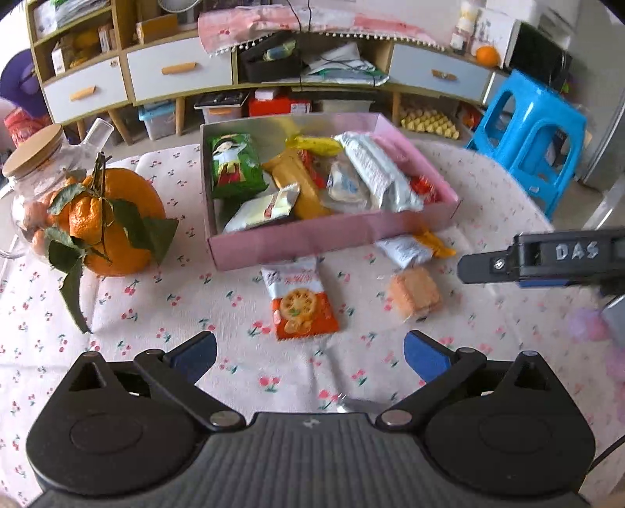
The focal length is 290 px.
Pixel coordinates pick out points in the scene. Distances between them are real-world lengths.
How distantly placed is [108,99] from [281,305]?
106.8cm

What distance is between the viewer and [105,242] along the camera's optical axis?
17.7cm

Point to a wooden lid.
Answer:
(35,156)

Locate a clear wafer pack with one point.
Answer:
(416, 293)

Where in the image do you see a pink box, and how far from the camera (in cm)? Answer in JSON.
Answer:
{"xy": [297, 242], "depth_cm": 24.7}

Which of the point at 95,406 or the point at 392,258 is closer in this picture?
the point at 95,406

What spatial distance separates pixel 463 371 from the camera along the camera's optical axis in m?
0.078

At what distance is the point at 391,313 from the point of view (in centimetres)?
24.1

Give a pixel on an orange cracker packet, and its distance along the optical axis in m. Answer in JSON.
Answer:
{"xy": [302, 308], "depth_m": 0.224}

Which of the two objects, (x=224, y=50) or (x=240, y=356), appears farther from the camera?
(x=224, y=50)

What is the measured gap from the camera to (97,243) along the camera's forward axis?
0.172m

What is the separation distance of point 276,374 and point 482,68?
4.294ft

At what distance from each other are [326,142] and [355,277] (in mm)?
158

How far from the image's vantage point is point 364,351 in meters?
0.219

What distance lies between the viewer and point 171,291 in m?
0.233

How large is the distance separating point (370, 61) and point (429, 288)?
106.4 centimetres

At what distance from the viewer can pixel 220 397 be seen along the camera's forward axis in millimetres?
187

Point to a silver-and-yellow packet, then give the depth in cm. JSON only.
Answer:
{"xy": [410, 248], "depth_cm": 25.9}

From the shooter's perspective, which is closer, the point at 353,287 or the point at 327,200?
the point at 353,287

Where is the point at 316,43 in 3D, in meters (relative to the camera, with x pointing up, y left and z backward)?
(0.801, -0.026, -0.820)

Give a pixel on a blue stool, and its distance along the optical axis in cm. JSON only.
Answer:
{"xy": [535, 133], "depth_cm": 64.2}

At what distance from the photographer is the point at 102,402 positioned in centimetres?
5.5

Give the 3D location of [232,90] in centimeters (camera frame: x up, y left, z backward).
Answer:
(63.3, 27.8, -88.3)
